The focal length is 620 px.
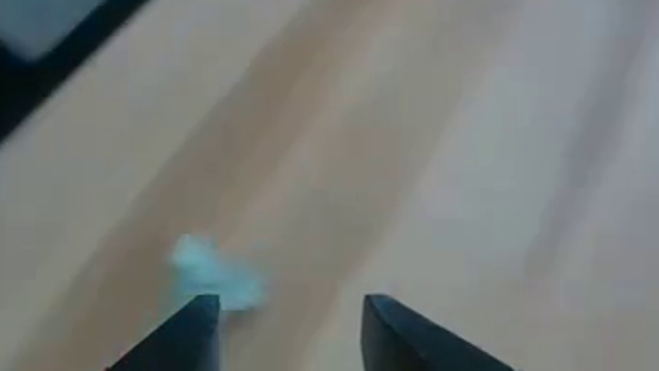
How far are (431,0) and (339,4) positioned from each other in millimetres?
36

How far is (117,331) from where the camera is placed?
17.4 cm

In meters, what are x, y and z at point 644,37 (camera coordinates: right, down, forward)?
(0.112, -0.053, 0.243)

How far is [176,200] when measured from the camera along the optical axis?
0.202 meters

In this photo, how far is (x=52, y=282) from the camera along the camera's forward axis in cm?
18.4

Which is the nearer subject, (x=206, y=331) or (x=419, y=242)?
(x=206, y=331)

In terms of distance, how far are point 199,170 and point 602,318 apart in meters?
0.130

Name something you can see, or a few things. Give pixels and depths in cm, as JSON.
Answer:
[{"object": "lone packet", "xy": [214, 276], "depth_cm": 17.7}]

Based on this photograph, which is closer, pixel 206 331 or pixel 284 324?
pixel 206 331

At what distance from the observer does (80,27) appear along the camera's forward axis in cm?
25.9

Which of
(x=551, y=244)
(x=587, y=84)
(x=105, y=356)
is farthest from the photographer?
(x=587, y=84)

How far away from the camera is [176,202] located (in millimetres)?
202

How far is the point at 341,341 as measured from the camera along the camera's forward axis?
0.172 meters

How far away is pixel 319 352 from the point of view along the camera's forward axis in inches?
6.70

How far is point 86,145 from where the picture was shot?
0.219m

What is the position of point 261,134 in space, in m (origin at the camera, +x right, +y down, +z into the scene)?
(-0.024, -0.018, 0.220)

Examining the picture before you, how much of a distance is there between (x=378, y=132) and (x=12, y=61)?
0.155m

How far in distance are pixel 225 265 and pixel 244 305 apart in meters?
0.017
